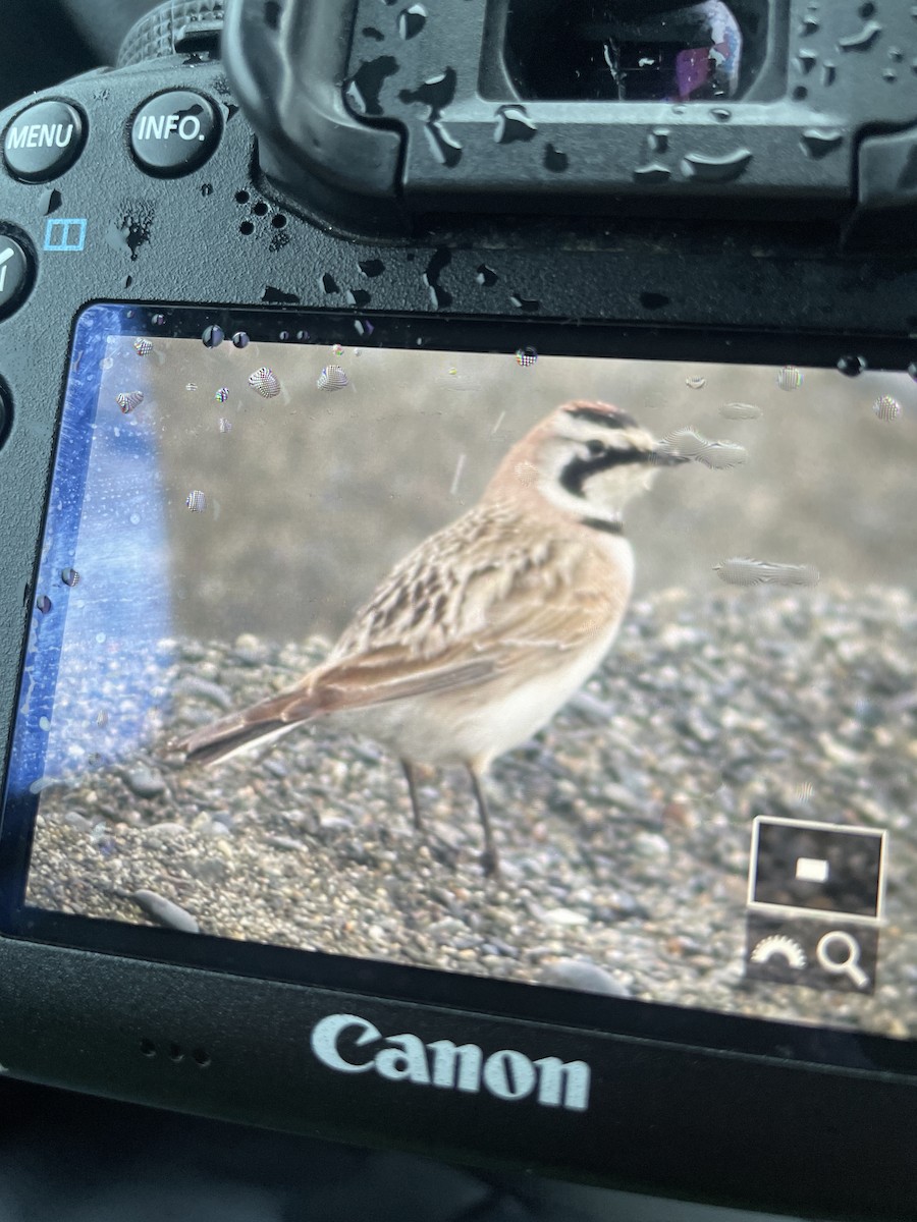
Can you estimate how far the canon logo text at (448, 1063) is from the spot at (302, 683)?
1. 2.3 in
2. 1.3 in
2. 1.3 in
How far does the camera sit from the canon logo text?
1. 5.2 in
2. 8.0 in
1. 5.2 in
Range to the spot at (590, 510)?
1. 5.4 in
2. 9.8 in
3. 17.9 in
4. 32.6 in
1. 5.4 in
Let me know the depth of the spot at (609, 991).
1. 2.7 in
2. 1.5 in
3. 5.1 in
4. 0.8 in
3. 5.1 in
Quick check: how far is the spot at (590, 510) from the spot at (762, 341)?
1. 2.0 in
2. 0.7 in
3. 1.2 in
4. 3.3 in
2. 0.7 in
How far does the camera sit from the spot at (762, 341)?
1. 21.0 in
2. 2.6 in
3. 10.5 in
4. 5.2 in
4. 5.2 in
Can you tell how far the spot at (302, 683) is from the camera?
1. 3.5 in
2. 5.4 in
2. 5.4 in
